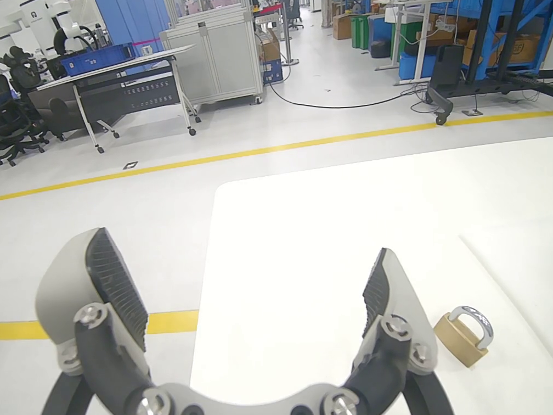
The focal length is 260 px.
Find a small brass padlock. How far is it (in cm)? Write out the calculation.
Position in the image: (456, 336)
Endpoints: (448, 349), (484, 317)
Apparent size = √((484 - 448)² + (349 - 317)²) = 48 px
Actual size ≈ 4.5 cm
Depth = focal length · actual size / apparent size = 260 · 4.5 / 48 = 24.4 cm
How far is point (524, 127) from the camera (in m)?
1.722
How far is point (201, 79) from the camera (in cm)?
277.1
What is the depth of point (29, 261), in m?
1.662
